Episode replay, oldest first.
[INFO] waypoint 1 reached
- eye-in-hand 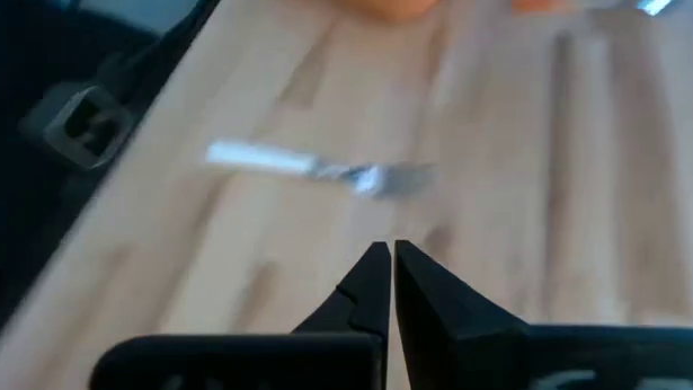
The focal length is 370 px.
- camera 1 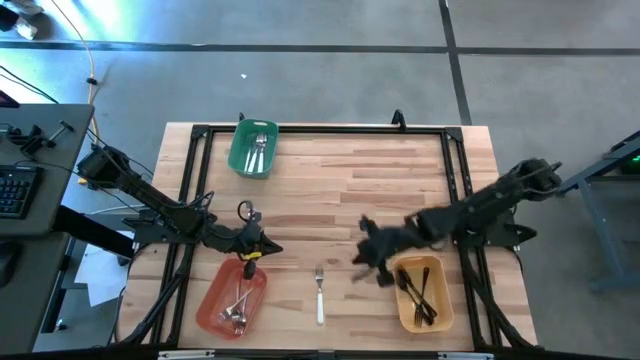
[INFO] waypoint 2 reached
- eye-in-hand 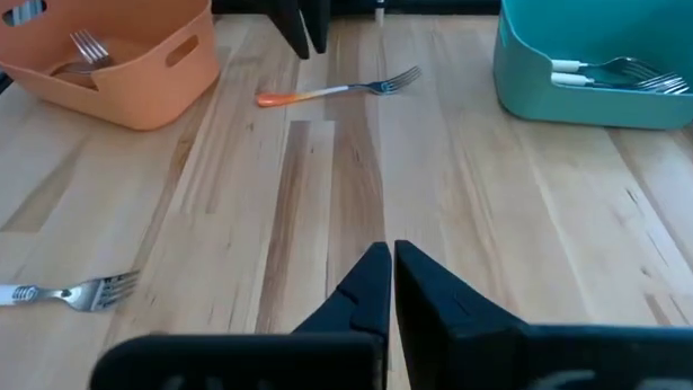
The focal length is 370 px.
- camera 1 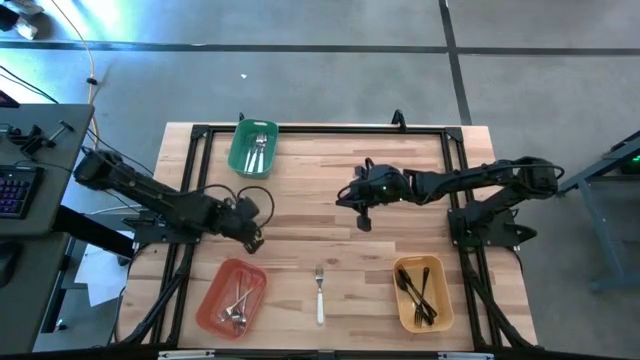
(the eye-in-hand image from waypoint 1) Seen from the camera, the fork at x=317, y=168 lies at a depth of 26.7 cm.
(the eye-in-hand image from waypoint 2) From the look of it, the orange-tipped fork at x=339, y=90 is 39.4 cm from the camera.
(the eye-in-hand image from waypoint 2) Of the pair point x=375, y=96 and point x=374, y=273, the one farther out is point x=375, y=96.
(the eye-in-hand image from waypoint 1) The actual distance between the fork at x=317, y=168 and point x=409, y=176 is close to 6.7 cm.
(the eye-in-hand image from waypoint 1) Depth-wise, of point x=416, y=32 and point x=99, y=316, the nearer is point x=99, y=316.
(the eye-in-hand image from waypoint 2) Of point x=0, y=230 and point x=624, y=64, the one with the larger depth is point x=624, y=64.
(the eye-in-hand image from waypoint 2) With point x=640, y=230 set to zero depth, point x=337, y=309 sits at -21.5 cm.
